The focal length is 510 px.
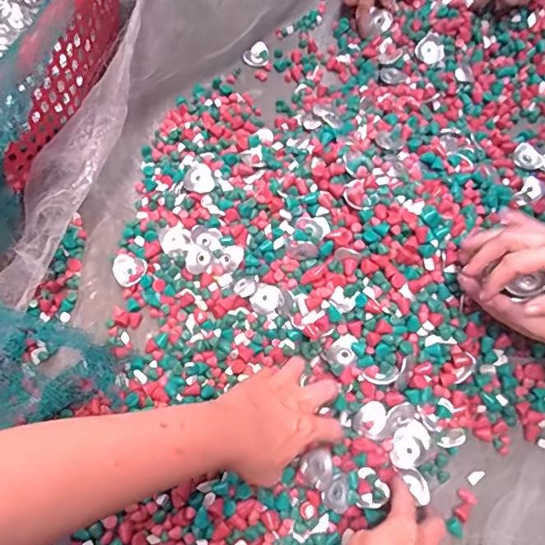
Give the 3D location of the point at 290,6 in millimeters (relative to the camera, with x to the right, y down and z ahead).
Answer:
(25, -375, 727)

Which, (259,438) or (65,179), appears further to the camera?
(65,179)

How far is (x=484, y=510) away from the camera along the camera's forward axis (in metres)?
0.50

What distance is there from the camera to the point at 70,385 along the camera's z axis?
1.683ft

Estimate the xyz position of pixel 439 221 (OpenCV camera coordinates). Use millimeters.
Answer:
(173, -53, 534)

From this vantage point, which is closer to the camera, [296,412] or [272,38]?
[296,412]

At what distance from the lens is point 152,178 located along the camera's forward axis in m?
0.61

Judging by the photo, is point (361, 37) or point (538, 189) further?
point (361, 37)

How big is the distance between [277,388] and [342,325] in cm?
11.2

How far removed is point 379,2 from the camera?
698 mm

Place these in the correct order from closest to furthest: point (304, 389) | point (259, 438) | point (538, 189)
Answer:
point (259, 438), point (304, 389), point (538, 189)

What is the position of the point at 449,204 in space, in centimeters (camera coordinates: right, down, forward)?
(19.1, -7.3, 55.6)

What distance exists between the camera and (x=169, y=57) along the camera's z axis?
60.0 centimetres

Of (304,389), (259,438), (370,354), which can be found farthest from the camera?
(370,354)

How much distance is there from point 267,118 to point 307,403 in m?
0.38

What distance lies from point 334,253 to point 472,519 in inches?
11.47

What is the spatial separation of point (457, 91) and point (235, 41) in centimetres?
29.1

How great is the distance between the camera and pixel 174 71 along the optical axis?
63.4 centimetres

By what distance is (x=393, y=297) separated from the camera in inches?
20.53

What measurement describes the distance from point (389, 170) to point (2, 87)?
1.274ft

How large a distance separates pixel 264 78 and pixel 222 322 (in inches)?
13.53

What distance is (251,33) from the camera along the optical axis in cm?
67.4

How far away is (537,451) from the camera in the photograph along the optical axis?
1.703 feet
